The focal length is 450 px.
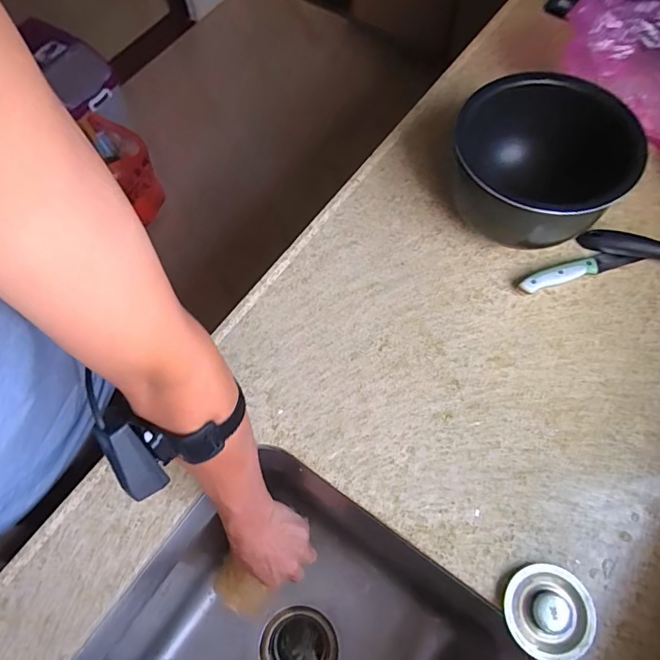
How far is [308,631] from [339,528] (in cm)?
20.2

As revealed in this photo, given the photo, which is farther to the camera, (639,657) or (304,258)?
(304,258)

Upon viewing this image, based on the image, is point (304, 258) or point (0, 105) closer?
point (0, 105)

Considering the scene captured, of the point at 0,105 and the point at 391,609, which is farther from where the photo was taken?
the point at 391,609

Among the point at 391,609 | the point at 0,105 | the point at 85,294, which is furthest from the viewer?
the point at 391,609

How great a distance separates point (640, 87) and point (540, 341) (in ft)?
1.16

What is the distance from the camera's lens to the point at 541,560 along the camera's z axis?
1.462 feet

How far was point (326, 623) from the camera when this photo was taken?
61.5cm

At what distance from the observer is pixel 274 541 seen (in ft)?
1.58

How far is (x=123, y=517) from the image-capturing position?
47.2 cm

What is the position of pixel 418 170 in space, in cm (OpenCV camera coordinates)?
(12.3, -22.2, 66.4)

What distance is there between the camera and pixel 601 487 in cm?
48.0

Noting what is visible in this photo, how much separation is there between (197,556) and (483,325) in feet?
1.63

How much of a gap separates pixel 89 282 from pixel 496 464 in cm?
43.6

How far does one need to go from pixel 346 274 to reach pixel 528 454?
30.8 cm

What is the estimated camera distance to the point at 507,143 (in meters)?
0.61

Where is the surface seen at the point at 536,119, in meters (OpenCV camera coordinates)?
(0.250, -0.253, 0.581)

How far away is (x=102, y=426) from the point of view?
0.33 meters

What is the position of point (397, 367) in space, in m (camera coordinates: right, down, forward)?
(0.081, 0.047, 0.543)

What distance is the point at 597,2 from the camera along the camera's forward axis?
596 mm

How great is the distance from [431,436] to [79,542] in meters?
0.40

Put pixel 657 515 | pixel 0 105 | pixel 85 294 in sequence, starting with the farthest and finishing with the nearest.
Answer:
pixel 657 515 → pixel 85 294 → pixel 0 105

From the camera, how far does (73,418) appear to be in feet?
1.65
